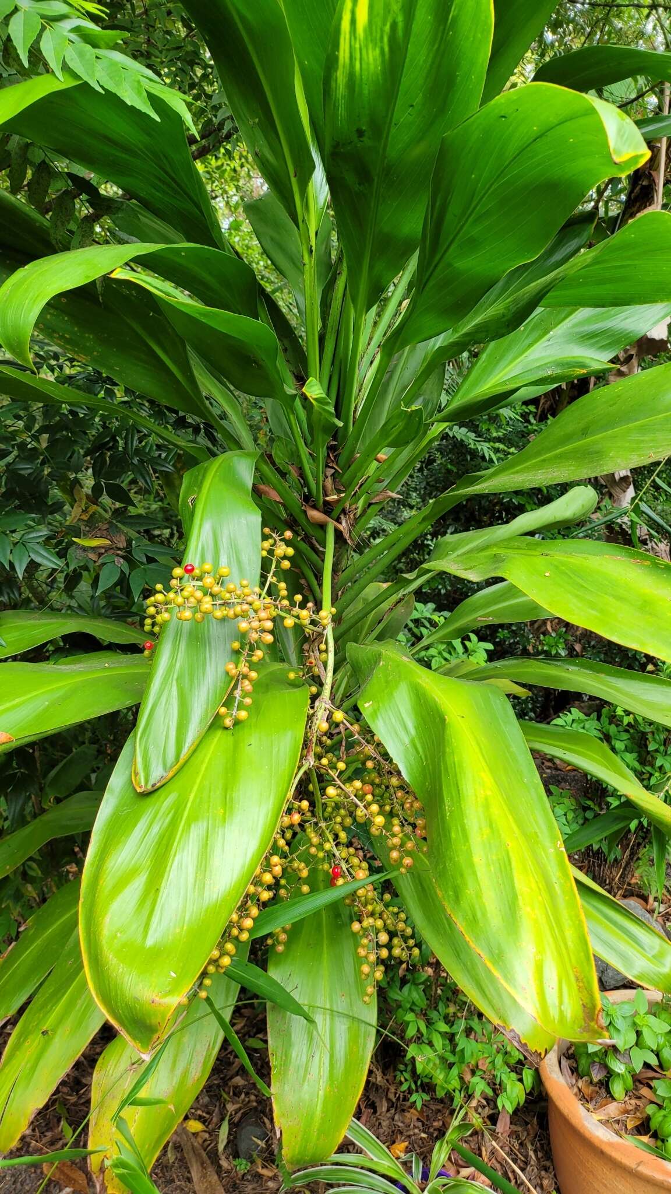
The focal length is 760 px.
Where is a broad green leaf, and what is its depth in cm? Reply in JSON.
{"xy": [484, 843], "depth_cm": 63.0}
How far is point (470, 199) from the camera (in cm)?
73.0
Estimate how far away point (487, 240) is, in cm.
75.8
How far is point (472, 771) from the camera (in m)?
0.66
